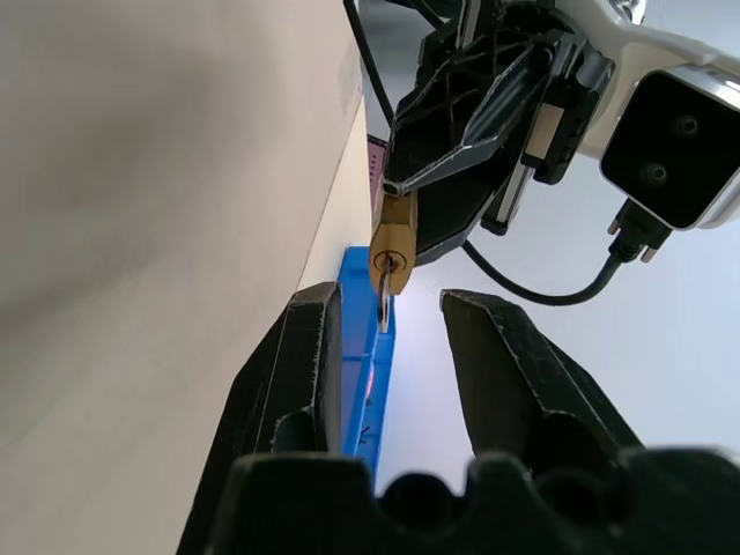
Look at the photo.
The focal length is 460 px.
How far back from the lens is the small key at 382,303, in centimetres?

11.4 cm.

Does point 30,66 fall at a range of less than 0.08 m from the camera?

No.

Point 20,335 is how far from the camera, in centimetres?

12.3 cm.

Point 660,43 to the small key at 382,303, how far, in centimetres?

12.1 cm.

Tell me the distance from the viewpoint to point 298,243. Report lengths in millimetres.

383 mm.

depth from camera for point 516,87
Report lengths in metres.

0.130 m.

